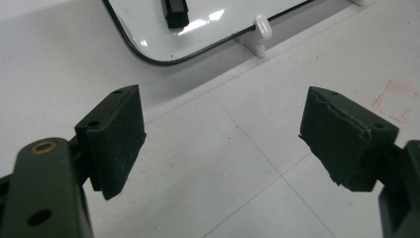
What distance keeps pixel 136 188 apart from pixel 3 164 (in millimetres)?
98

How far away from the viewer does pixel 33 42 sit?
220 millimetres

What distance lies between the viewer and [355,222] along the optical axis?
13.9 cm

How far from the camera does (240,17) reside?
0.613 feet

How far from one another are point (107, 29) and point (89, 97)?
94 millimetres

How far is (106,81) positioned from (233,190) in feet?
0.481

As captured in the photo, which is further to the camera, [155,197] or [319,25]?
[319,25]

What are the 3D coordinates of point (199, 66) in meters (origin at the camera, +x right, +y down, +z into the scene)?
(-0.010, -0.052, 0.210)

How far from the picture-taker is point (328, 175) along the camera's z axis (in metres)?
0.155

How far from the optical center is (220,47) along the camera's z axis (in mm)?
224

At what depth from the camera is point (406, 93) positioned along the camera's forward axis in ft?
0.650

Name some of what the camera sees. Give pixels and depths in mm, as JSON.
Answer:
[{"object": "whiteboard", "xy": [144, 19], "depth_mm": 156}]

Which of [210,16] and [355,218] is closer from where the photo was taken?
[355,218]

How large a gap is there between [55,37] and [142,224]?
21.6 centimetres

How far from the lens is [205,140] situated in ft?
0.549

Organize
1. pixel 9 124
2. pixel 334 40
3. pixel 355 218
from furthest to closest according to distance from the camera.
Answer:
1. pixel 334 40
2. pixel 9 124
3. pixel 355 218

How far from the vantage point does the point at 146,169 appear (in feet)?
0.502

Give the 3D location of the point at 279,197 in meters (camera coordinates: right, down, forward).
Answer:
(0.047, 0.053, 0.146)
